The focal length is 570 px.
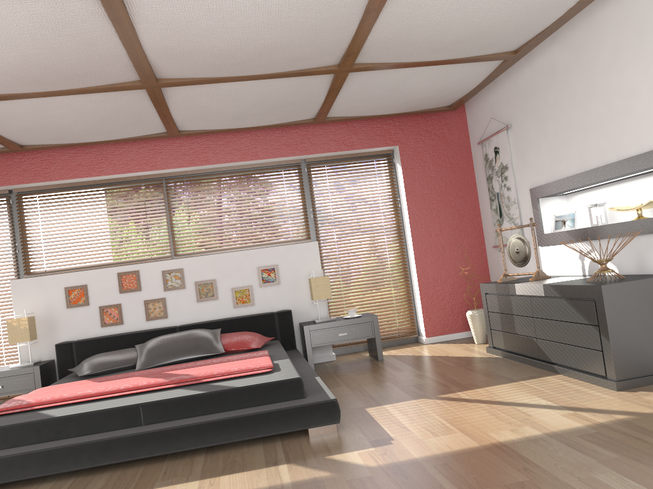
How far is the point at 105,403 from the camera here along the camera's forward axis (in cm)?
328

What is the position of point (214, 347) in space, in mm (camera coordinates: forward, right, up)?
(4696, -929, -855)

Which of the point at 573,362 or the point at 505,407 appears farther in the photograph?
the point at 573,362

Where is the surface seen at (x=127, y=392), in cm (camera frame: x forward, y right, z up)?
(344, -121, -90)

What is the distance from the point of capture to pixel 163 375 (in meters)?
3.71

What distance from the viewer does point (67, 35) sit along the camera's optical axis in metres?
3.04

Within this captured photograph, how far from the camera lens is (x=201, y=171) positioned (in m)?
5.80

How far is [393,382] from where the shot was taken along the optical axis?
4.26 metres

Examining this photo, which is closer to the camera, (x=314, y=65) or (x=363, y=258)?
(x=314, y=65)

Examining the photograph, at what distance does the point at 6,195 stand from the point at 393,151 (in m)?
3.96

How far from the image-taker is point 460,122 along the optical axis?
609 centimetres

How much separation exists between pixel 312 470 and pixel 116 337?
3.16 m

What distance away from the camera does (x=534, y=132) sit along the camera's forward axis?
4.81 metres

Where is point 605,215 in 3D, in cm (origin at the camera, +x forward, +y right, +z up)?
(434, 214, 22)

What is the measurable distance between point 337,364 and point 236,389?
2238 millimetres

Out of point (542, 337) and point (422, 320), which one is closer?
point (542, 337)

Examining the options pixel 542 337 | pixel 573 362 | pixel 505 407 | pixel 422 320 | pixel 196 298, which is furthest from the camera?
pixel 422 320

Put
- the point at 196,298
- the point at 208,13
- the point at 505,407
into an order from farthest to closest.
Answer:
the point at 196,298 → the point at 505,407 → the point at 208,13

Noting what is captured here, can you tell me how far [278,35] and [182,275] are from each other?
9.27 ft

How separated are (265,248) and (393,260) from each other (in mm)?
1404

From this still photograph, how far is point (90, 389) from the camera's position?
3.52 meters

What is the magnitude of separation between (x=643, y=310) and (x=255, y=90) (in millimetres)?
3048

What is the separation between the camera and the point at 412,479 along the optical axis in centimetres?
235
